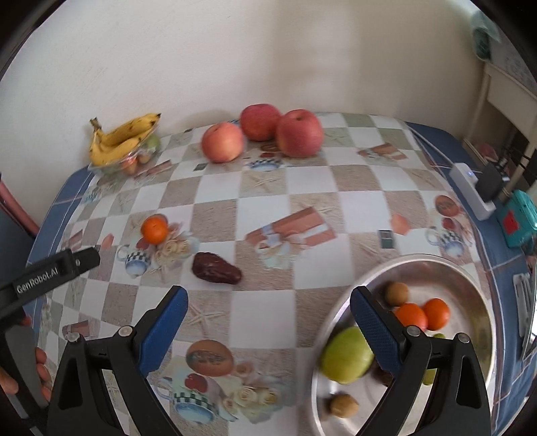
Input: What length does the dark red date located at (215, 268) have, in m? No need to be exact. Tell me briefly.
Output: 0.05 meters end to end.
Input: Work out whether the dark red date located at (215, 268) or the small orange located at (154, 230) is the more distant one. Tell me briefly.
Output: The small orange lies farther out.
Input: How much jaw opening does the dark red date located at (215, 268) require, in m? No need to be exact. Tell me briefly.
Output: Around 0.03 meters across.
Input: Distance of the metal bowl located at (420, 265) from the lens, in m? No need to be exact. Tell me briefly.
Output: Depth: 0.17 meters.
